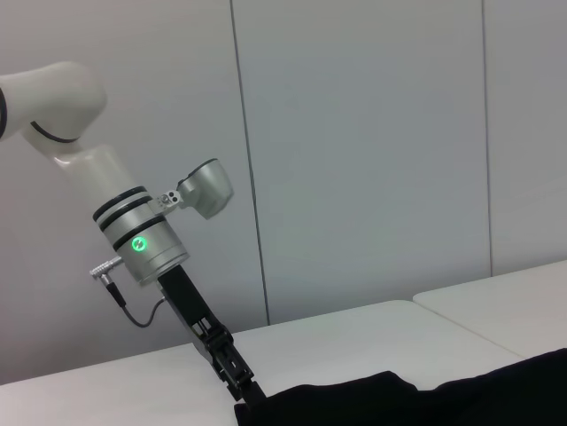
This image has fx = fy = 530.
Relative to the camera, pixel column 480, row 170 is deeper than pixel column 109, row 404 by 30 cm.
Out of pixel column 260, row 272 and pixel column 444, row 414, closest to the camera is pixel column 444, row 414.
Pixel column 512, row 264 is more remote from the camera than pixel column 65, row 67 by 47 cm.
